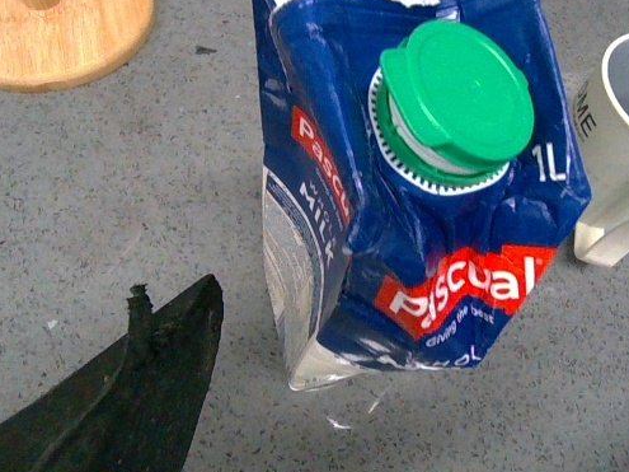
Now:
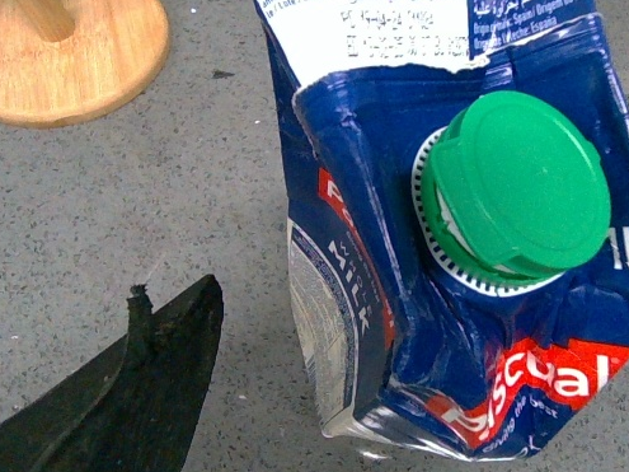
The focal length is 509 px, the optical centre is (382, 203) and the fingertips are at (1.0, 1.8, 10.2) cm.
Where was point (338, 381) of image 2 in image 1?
[305, 320]
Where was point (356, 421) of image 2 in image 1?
[319, 345]
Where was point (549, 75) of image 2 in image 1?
[489, 16]
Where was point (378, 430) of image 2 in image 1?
[338, 349]
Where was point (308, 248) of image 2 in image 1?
[281, 196]
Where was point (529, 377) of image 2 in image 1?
[470, 287]
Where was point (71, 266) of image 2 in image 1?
[50, 224]
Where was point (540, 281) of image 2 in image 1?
[475, 183]
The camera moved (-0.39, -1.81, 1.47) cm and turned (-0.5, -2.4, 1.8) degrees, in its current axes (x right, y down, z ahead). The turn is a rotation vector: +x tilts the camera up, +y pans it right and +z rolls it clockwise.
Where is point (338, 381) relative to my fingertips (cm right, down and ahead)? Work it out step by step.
Same point in image 1: (305, 320)
Lens distortion: small
With the camera's turn undone = (305, 320) rotated by (0.5, 2.4, -1.8) degrees = (330, 317)
Parallax in y = 317 - 381 = -64 px
Pixels from centre = 317 - 203 = 114 px
Depth = (focal length * move down - pixels from centre * move ahead) / parallax = (509 * (-1.81) - 114 * 1.47) / (-64) = (-921.29 - 167.58) / (-64) = -1088.87 / (-64) = 17.0 cm
Right of the camera = (x - centre x) * depth / focal length = (338 - 382) * 17.0 / 509 = -1.5 cm
Down from the camera = (y - centre y) * depth / focal length = (381 - 203) * 17.0 / 509 = 5.9 cm
Offset = (right, down, depth) - fingertips = (-1.5, 5.9, 17.0) - (1.0, 1.8, 10.2) = (-2.5, 4.1, 6.8) cm
Between the fingers? no
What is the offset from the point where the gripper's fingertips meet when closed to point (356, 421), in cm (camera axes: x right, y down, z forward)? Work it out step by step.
Same point in image 1: (319, 345)
Lens distortion: small
With the camera's turn undone = (319, 345) rotated by (0.5, 2.4, -1.8) degrees = (345, 341)
Parallax in y = 341 - 421 = -80 px
Pixels from centre = 341 - 203 = 138 px
Depth = (focal length * move down - pixels from centre * move ahead) / parallax = (509 * (-1.81) - 138 * 1.47) / (-80) = (-921.29 - 202.86) / (-80) = -1124.15 / (-80) = 14.1 cm
Right of the camera = (x - centre x) * depth / focal length = (356 - 382) * 14.1 / 509 = -0.7 cm
Down from the camera = (y - centre y) * depth / focal length = (421 - 203) * 14.1 / 509 = 6.0 cm
Offset = (right, down, depth) - fingertips = (-0.7, 6.0, 14.1) - (1.0, 1.8, 10.2) = (-1.7, 4.2, 3.9) cm
Between the fingers? no
